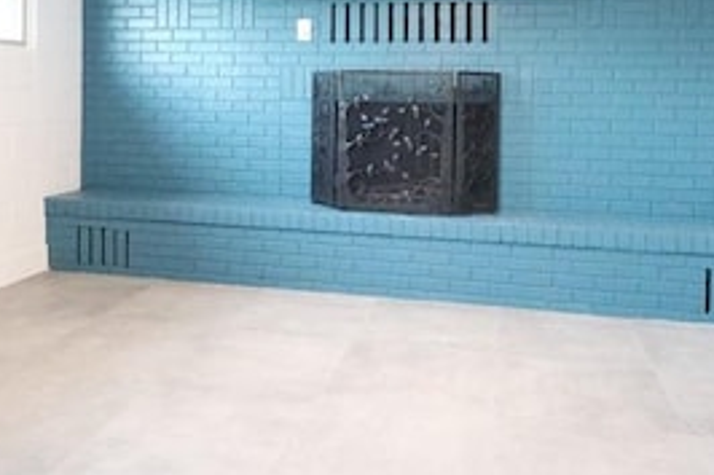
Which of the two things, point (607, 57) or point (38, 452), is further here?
point (607, 57)

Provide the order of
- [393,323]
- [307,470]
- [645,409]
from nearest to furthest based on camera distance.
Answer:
1. [307,470]
2. [645,409]
3. [393,323]

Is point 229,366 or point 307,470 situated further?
point 229,366

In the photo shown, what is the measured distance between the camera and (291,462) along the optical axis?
8.94 ft

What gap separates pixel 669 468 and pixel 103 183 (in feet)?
13.6

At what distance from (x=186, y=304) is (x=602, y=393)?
2.27 m

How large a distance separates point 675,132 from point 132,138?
3.62m

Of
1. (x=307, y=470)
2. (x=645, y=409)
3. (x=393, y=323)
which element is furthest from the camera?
(x=393, y=323)

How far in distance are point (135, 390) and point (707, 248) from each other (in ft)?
10.1

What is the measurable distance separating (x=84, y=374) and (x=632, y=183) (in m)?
3.37

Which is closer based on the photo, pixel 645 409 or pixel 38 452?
pixel 38 452

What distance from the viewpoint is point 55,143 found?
514cm

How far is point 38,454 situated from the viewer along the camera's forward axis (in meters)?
2.69

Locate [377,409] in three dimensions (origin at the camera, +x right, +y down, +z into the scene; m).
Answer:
(0.06, 0.65, 3.18)

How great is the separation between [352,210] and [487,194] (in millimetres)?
844

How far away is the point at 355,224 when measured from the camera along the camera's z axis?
4.71m

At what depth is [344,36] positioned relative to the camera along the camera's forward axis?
498 centimetres

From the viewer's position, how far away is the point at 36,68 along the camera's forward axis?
4844mm

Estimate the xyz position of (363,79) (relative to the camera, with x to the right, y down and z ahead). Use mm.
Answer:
(33, -1024, 4779)

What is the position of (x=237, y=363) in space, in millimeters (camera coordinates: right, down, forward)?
(-562, 555, 3605)

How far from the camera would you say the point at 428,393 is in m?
3.36

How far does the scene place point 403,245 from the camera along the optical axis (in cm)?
468

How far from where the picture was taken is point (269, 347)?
3829 millimetres
